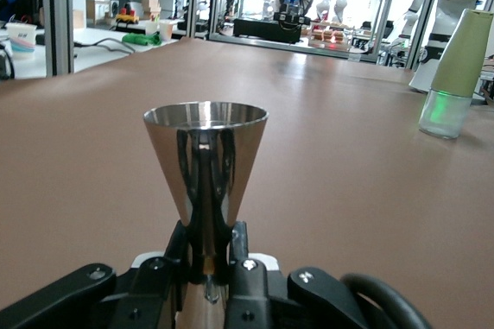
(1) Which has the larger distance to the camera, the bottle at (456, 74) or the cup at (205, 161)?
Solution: The bottle lies farther out.
